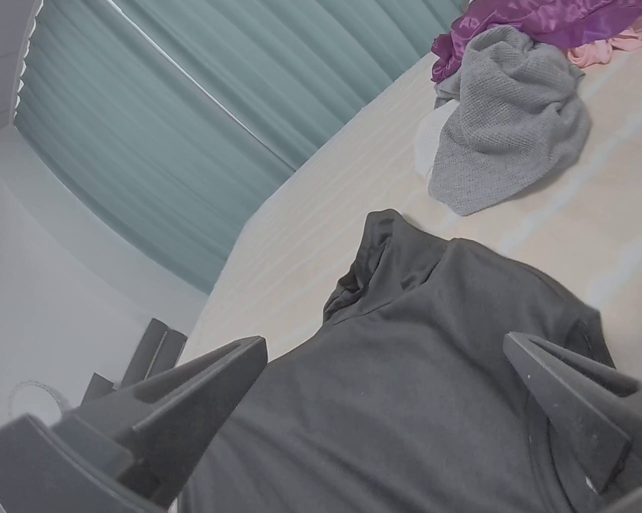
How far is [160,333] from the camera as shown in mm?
2089

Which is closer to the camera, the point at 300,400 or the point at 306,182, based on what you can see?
the point at 300,400

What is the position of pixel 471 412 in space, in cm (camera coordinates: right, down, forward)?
(8.7, 10.1, 13.3)

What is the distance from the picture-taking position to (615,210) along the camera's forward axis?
0.334 ft

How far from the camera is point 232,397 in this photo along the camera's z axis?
82 millimetres

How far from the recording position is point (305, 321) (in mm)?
361

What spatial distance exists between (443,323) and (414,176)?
0.759 feet

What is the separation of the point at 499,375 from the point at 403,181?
0.29m

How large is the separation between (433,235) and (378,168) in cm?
25.6

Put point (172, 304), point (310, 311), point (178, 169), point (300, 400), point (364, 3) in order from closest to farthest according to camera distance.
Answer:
1. point (300, 400)
2. point (310, 311)
3. point (364, 3)
4. point (178, 169)
5. point (172, 304)

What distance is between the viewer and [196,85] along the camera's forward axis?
1259 mm

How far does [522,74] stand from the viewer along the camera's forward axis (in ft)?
0.46

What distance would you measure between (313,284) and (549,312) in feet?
1.05

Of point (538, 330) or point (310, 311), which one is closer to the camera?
point (538, 330)

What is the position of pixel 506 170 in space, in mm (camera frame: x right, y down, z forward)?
(155, -69, 173)

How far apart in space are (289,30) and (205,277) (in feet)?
6.81

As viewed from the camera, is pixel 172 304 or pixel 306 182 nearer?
pixel 306 182

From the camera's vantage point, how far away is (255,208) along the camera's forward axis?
1.80 meters

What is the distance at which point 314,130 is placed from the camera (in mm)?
1379

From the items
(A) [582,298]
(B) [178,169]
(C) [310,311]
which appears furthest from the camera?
(B) [178,169]

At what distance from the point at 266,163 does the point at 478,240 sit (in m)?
1.54

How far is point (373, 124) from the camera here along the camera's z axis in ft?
2.27

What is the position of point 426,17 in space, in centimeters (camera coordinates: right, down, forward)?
(47.6, -118.8, 87.5)
